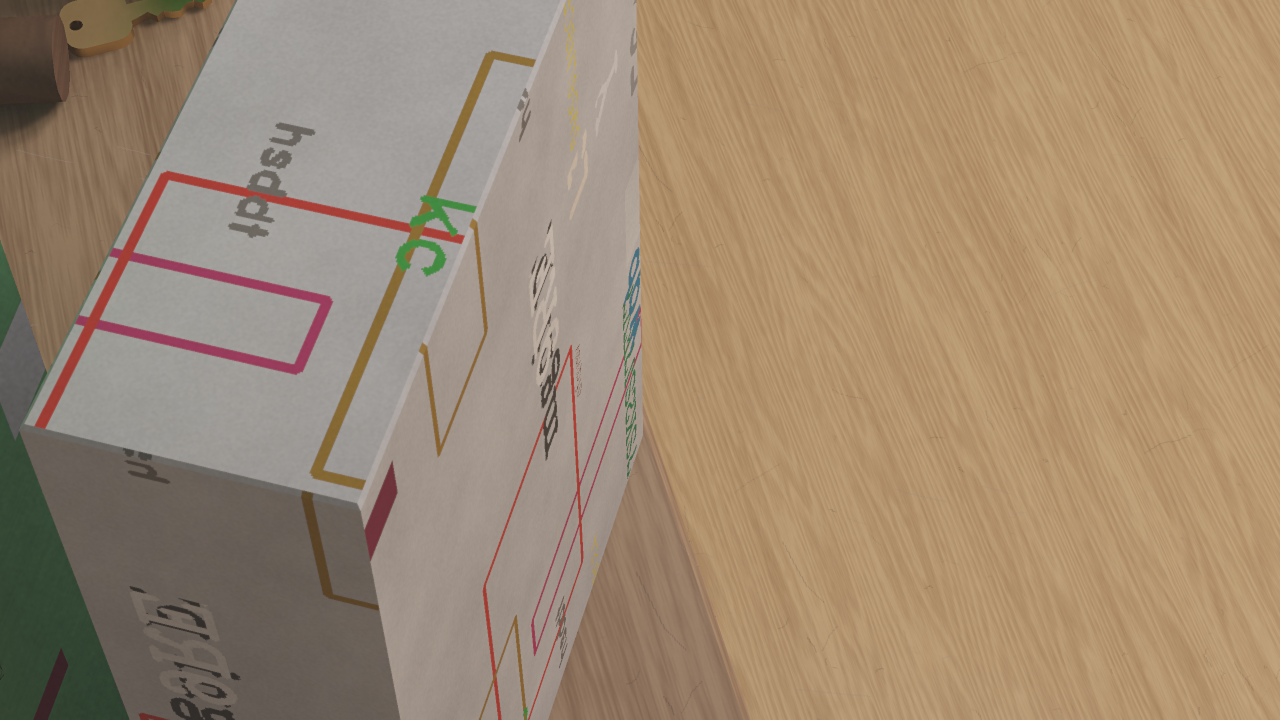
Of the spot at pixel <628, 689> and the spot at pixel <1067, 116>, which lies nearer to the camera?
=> spot at pixel <628, 689>
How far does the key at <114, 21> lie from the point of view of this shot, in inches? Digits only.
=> 29.2
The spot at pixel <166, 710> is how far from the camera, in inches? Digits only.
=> 19.1
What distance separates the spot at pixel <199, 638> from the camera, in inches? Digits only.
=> 17.9
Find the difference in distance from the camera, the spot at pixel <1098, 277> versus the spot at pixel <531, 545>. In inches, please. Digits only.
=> 35.5
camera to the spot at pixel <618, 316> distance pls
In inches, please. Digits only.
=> 23.1
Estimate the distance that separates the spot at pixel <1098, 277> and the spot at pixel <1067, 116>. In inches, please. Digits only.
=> 4.8
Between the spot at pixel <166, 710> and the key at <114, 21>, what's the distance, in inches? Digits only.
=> 12.3
